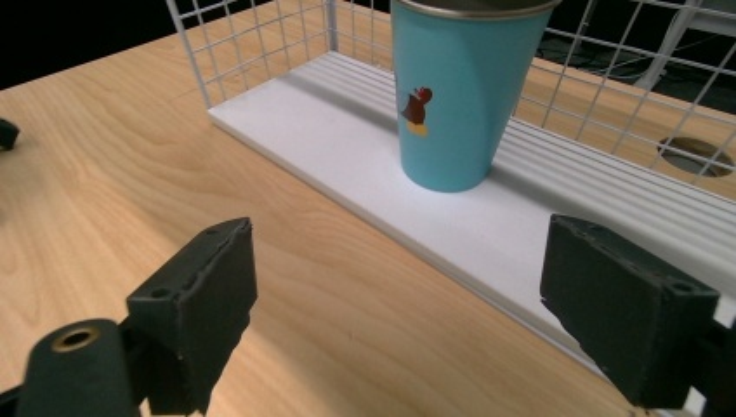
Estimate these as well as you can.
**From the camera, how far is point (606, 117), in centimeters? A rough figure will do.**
I'd estimate 34 centimeters.

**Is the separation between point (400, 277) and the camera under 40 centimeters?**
yes

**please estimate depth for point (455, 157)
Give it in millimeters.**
Roughly 238 millimeters.

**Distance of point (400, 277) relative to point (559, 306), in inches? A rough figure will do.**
Roughly 5 inches.

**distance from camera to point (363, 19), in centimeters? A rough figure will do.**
About 50 centimeters.

